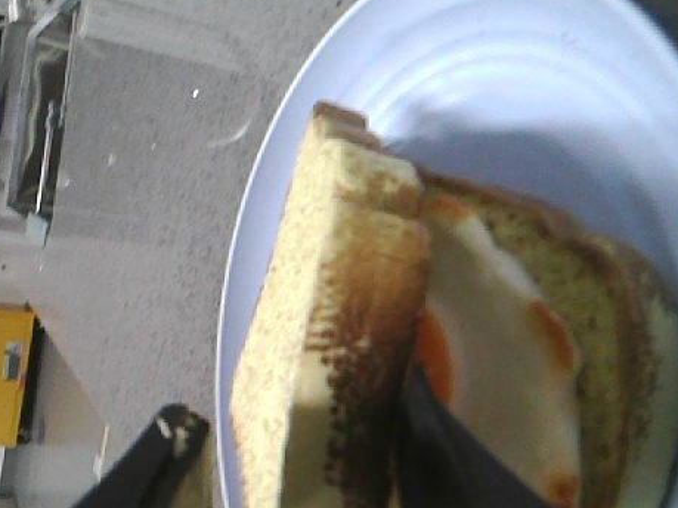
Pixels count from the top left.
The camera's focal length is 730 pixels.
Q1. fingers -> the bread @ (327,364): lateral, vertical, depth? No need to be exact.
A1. 0cm to the right, 2cm up and 0cm back.

